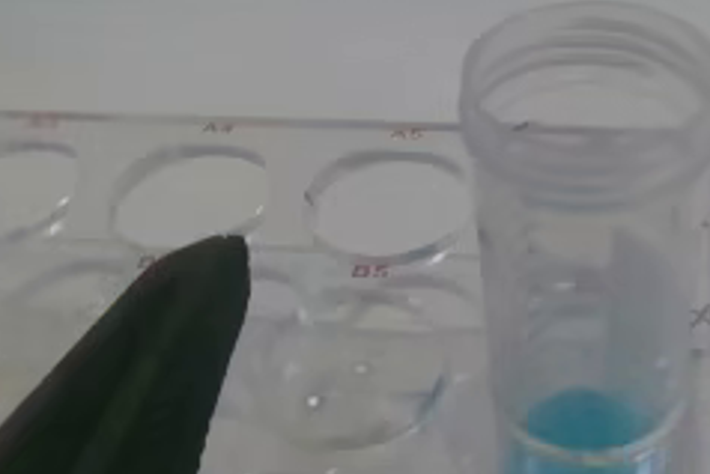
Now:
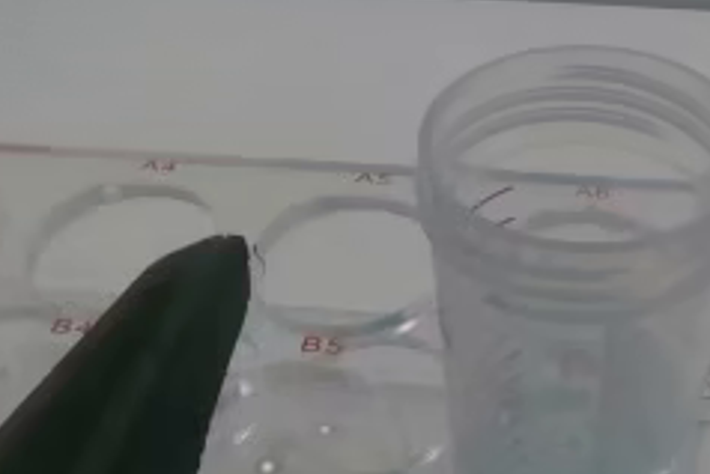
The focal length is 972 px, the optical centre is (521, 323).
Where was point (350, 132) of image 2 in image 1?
[373, 107]
